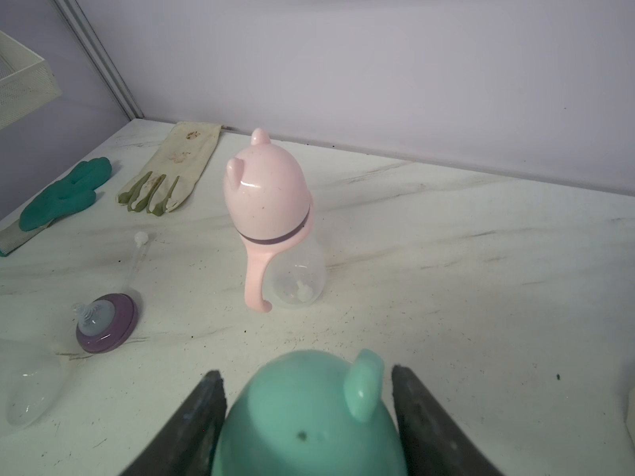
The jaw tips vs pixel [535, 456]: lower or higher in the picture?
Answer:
Higher
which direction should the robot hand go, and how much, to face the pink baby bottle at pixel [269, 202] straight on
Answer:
1.1 inches left, 0.8 inches up
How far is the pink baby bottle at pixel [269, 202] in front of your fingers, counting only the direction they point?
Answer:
Approximately 4.6 inches
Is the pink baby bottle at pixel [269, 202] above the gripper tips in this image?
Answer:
Yes
